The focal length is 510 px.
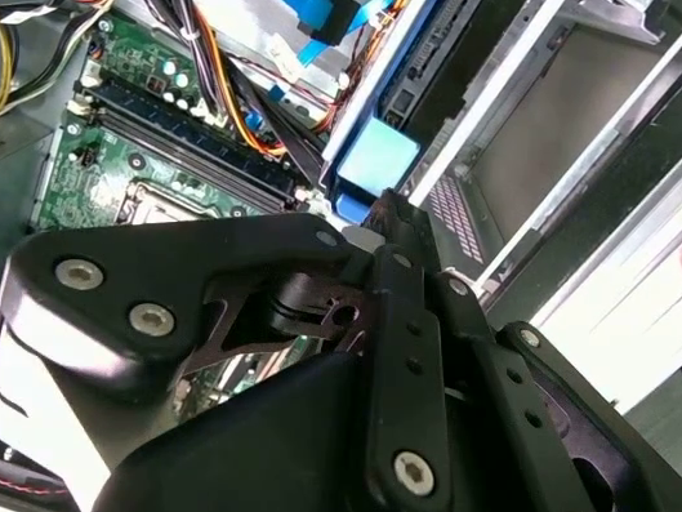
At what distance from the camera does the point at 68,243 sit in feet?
0.261

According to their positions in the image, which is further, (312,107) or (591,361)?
(591,361)

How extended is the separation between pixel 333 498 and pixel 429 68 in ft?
0.508

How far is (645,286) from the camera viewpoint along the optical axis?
0.396 meters

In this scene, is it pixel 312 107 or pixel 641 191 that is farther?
pixel 312 107

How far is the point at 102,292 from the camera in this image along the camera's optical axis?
0.074 m

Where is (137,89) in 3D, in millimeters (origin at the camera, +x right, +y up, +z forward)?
(-126, 104, 321)

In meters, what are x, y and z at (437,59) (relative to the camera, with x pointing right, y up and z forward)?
(0.034, 0.069, 0.179)

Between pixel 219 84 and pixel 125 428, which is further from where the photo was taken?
pixel 219 84

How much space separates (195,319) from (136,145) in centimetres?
30.1

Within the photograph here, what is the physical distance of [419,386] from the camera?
0.268ft

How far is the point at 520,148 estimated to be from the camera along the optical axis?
11.31 inches

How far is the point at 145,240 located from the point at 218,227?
16mm

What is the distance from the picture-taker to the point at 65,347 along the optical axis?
0.229ft

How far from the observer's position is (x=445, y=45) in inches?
6.95

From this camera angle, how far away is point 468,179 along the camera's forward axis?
339 mm

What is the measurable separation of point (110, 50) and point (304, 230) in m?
0.269

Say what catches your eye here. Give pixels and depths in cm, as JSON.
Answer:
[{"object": "disk", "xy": [375, 161], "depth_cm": 19.4}]
